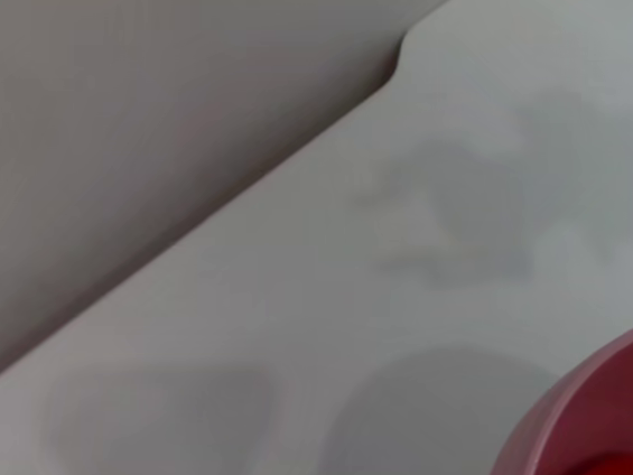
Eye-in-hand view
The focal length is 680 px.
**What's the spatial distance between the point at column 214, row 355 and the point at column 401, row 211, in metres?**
Approx. 0.130 m

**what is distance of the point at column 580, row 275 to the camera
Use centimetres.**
Approx. 36.0 cm

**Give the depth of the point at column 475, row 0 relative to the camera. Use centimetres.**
Approx. 47.9 cm

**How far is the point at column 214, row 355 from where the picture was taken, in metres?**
Approx. 0.329 m

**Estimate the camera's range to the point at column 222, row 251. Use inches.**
Approx. 14.2 in

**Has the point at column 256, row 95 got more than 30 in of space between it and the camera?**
No

